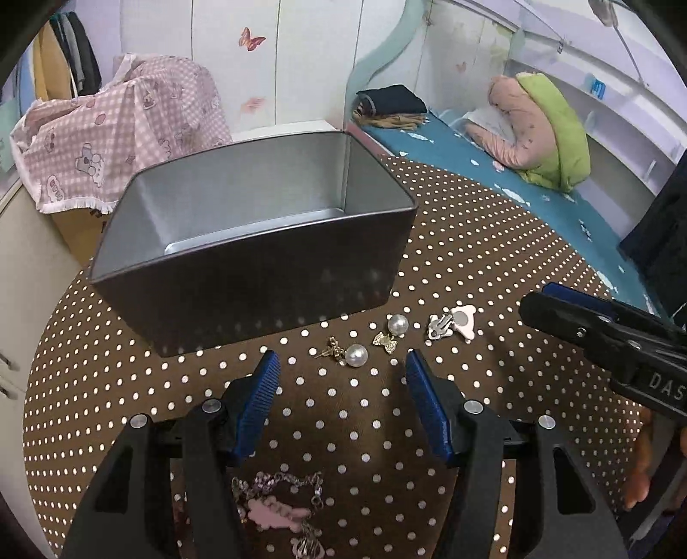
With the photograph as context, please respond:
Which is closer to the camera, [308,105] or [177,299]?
[177,299]

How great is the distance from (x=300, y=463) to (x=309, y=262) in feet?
0.29

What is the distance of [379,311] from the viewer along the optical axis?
15.3 centimetres

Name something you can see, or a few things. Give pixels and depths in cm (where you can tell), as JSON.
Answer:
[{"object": "pink checked cloth", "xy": [115, 133]}, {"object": "pink-charm chain", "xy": [275, 507]}, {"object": "brown polka-dot table", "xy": [493, 240], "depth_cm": 20.4}, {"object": "grey metal box", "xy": [257, 257], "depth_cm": 9.3}]

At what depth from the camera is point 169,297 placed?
9.0 cm

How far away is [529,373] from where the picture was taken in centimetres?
13.1

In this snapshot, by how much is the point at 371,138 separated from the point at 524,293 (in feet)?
3.81

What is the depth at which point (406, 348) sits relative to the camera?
139mm

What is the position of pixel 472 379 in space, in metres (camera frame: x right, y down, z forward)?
(0.070, 0.050, 0.129)

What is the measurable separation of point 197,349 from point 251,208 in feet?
0.34

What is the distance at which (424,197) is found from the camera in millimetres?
231

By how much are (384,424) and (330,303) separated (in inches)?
2.58

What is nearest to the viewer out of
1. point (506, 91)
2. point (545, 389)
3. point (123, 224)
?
point (123, 224)

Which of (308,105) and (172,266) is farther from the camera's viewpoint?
(308,105)

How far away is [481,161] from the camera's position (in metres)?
1.01

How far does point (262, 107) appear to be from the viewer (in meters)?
1.07

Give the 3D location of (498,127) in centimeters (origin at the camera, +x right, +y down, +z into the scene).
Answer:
(79.4, -83.3, 102.4)

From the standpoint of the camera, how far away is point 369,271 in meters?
0.12
